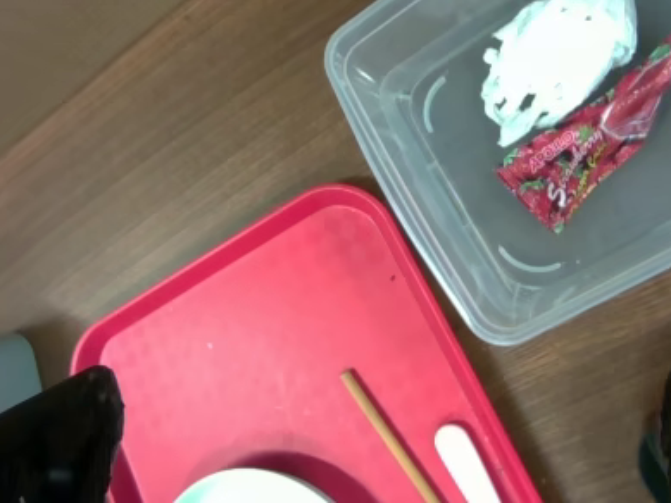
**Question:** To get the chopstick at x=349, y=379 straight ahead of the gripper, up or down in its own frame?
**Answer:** Down.

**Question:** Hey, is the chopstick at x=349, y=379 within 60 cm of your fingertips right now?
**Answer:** Yes.

